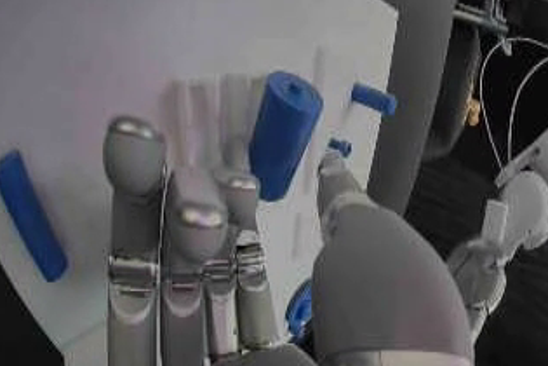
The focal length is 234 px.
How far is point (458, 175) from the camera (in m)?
1.959
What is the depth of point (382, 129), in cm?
32.0
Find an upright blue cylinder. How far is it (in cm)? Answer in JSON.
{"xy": [284, 135], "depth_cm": 12.4}
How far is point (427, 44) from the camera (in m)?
0.343
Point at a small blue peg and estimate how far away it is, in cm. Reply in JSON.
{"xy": [374, 100], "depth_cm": 19.0}
